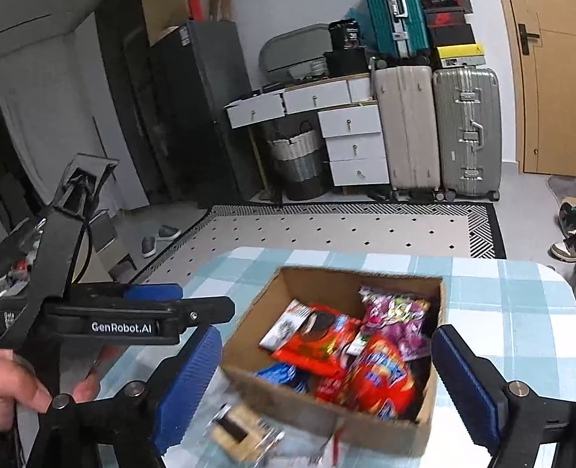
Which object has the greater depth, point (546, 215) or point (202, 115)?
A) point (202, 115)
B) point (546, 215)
A)
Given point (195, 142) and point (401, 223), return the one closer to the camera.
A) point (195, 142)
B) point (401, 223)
B)
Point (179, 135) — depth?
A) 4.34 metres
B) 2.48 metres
B)
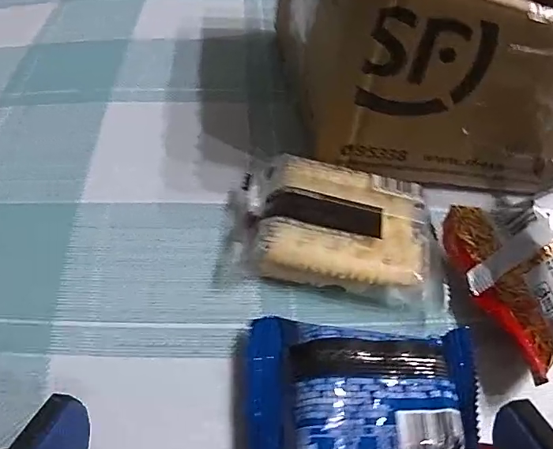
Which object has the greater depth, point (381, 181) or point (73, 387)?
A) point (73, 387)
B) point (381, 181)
B)
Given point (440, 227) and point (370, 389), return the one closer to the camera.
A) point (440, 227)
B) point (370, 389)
B)
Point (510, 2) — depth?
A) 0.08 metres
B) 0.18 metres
B)
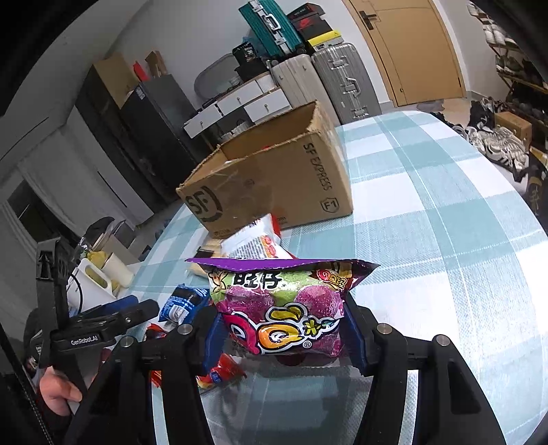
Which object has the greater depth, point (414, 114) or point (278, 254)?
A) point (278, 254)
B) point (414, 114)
B)
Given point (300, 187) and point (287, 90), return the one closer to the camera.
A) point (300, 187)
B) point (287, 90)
A)
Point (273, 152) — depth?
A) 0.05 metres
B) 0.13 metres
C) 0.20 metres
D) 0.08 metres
C)
